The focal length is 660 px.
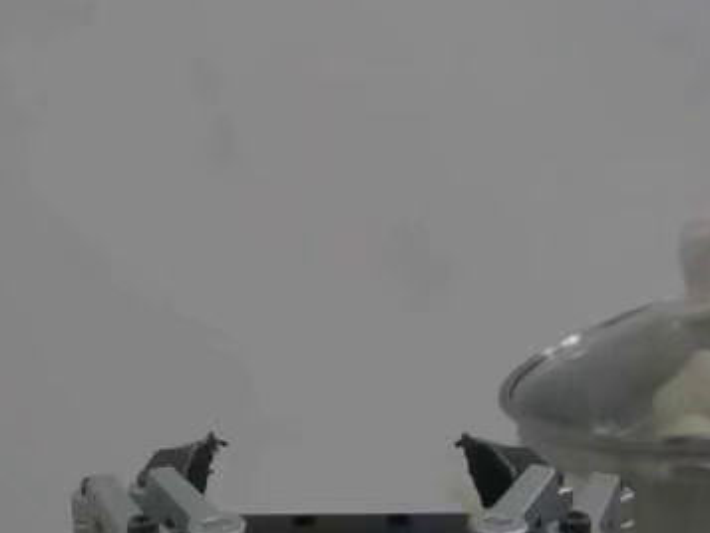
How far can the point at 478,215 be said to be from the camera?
0.604m

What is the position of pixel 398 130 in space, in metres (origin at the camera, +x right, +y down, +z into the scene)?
(0.038, -0.120, 0.592)

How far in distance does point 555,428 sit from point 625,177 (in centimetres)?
40.1

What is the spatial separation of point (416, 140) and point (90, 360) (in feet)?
1.131

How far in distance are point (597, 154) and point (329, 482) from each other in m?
0.387

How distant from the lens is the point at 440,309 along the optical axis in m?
0.598

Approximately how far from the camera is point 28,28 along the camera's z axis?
0.535 meters

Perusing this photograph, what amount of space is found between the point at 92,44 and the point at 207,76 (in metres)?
0.100

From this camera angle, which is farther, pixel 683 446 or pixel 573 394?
pixel 573 394

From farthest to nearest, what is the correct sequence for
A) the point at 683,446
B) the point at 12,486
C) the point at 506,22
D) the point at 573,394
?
the point at 506,22 > the point at 12,486 > the point at 573,394 > the point at 683,446

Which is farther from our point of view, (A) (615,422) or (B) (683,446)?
(A) (615,422)

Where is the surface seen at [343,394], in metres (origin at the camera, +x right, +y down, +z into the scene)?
(-0.011, 0.115, 0.583)

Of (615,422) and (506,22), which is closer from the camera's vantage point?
(615,422)

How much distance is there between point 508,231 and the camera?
608 millimetres

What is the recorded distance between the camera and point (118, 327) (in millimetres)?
548

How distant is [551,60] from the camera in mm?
616

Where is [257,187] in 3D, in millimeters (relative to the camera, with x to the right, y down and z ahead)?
(-86, -68, 570)

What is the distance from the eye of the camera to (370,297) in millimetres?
587

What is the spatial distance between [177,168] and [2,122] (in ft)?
0.490

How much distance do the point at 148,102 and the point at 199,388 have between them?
250 millimetres

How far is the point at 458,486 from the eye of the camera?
1.983 ft

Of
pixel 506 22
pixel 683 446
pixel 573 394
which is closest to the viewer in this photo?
pixel 683 446

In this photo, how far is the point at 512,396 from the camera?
345 millimetres
